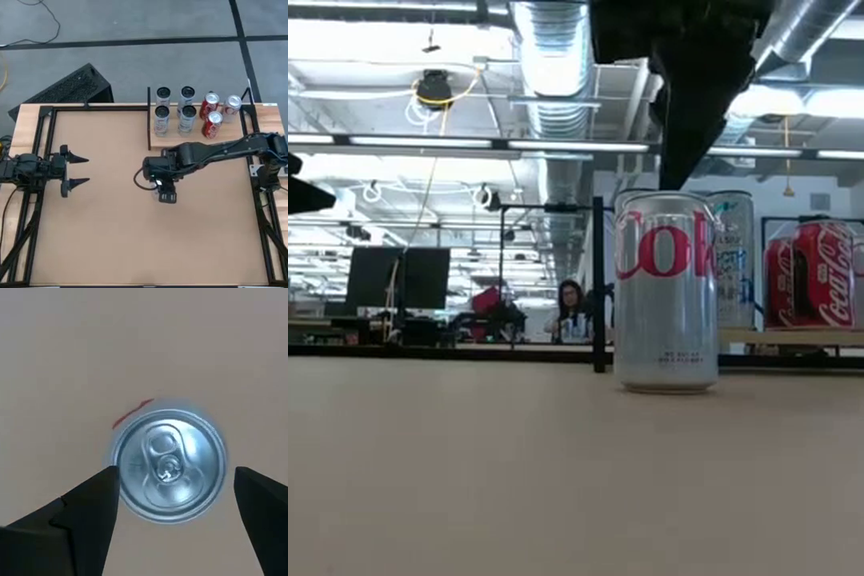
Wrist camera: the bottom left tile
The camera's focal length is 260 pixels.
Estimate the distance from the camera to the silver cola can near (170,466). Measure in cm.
11.9 cm.

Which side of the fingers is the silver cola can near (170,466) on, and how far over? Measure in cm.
Left: 0.3 cm.

